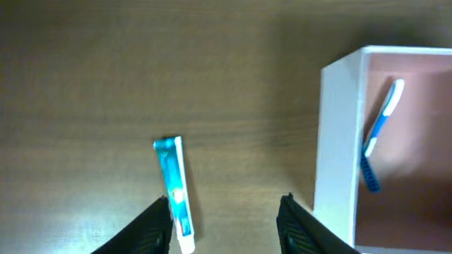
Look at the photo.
> Name the horizontal side of the gripper, as seen in the picture, where the blue-and-white toothbrush at (394, 94) is.
A) right B) left
A)
> Horizontal position check: is the toothpaste tube at (167, 145) right or left of the blue-and-white toothbrush at (394, 94) in the image?
A) left B) right
A)
> Tell me whether the blue-and-white toothbrush at (394, 94) needs to go down or up in the image to reach the toothpaste tube at (167, 145).
A) down B) up
A)
